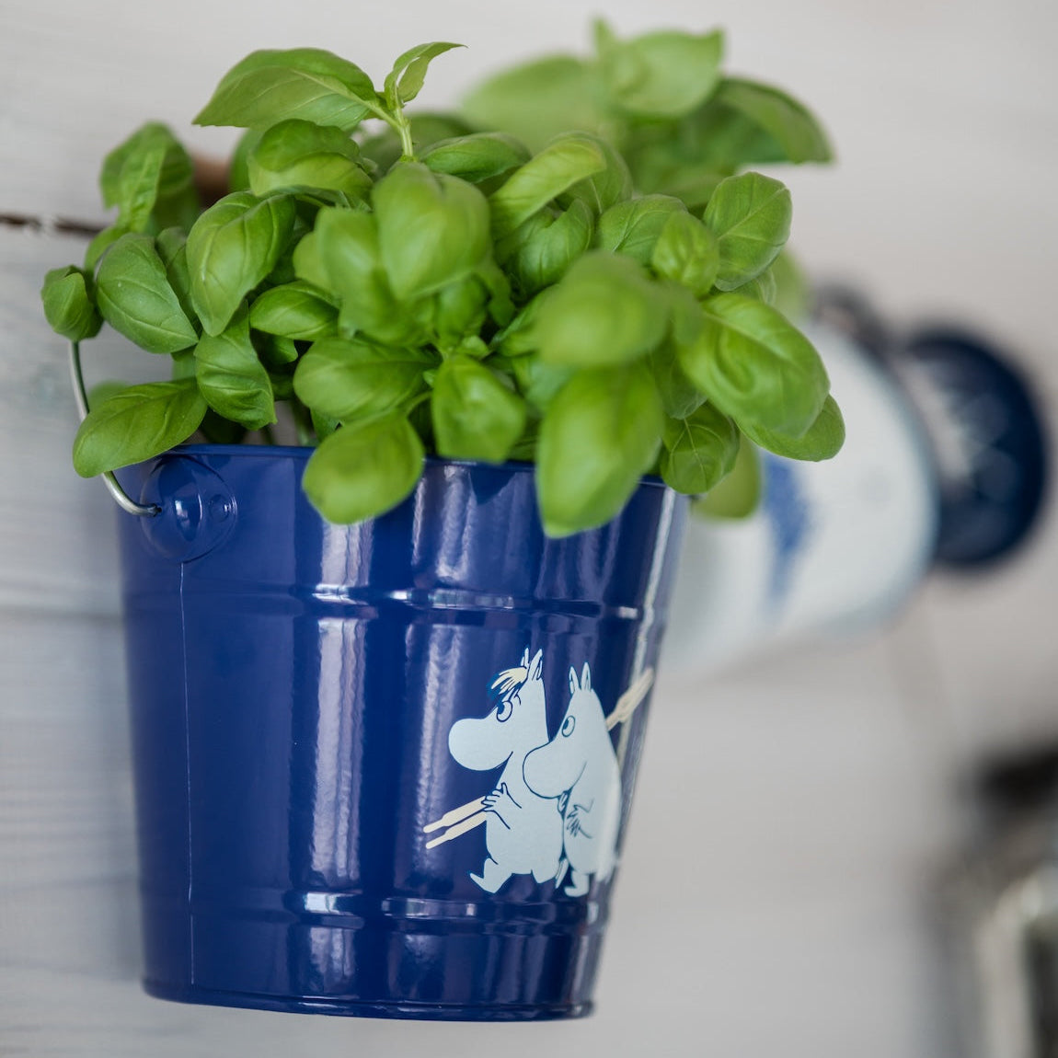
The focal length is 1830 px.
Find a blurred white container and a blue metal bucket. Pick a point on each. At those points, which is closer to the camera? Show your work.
Blurred white container: at (868, 500), depth: about 59.9 cm
Blue metal bucket: at (382, 738), depth: about 40.3 cm
Comparison: 40.3 < 59.9
Closer: blue metal bucket
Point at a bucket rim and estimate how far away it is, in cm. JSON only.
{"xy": [305, 456], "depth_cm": 39.8}
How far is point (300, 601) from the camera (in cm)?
40.4
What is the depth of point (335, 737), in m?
0.404
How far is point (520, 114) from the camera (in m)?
0.549
